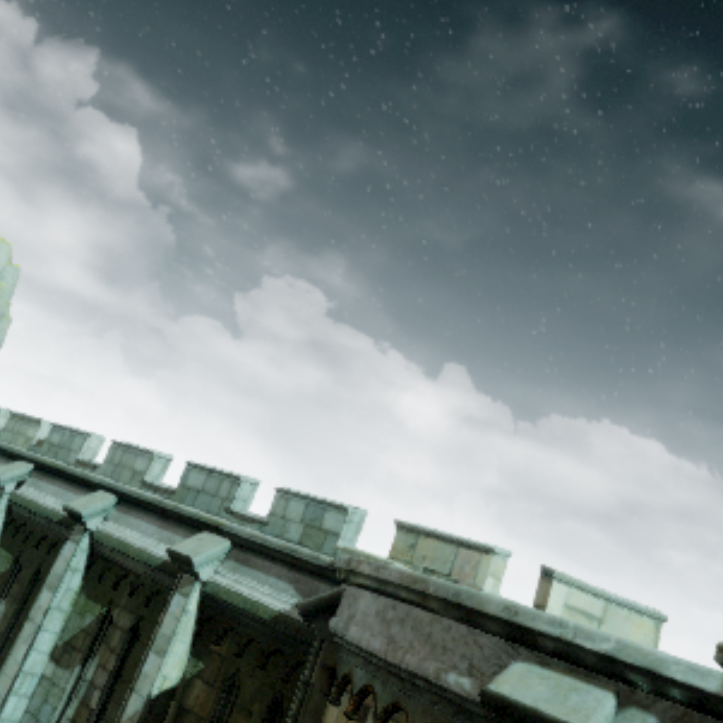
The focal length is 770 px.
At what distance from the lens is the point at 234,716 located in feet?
40.0

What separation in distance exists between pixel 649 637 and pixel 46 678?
11.0 m

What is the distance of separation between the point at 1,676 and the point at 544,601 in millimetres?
10103

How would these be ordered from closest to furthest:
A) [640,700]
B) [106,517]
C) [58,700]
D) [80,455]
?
[640,700], [58,700], [106,517], [80,455]

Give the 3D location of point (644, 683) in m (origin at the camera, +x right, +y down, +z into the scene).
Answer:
(2.07, 2.31, 6.07)

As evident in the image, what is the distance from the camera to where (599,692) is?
20.3 feet

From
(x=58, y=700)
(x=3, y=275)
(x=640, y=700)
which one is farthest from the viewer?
(x=3, y=275)

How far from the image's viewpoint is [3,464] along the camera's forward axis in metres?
19.3

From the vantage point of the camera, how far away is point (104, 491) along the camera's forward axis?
1626cm

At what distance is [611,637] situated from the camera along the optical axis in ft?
20.5

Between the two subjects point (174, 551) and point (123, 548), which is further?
point (123, 548)

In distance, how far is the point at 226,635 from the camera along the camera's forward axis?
12.9m

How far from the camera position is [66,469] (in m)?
17.3

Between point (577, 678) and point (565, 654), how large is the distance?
179mm

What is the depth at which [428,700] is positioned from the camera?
291 inches

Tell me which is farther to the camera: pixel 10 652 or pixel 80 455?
pixel 80 455

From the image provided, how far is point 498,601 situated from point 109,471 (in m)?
18.1

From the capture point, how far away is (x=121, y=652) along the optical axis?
46.4 feet

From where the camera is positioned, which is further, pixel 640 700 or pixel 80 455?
pixel 80 455

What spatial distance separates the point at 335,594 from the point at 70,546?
26.9ft

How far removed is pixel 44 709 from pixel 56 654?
2.96 feet

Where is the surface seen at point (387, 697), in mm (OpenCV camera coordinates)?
(239, 3145, 7880)

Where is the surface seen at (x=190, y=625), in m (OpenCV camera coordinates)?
(-2.80, 4.19, 13.18)
